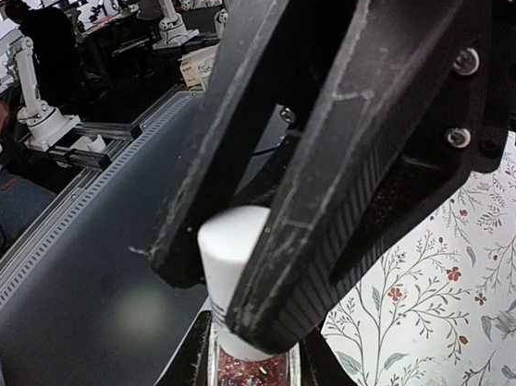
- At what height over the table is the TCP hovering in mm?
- 238 mm.
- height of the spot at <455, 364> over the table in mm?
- 0 mm.
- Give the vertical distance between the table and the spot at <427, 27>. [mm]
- 320 mm.
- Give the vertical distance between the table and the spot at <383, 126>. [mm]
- 308 mm.
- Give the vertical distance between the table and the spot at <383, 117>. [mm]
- 310 mm.
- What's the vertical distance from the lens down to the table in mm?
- 335 mm.
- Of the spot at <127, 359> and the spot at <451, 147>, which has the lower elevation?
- The spot at <127, 359>.
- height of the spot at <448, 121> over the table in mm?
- 291 mm.
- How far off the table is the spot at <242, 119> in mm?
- 306 mm.
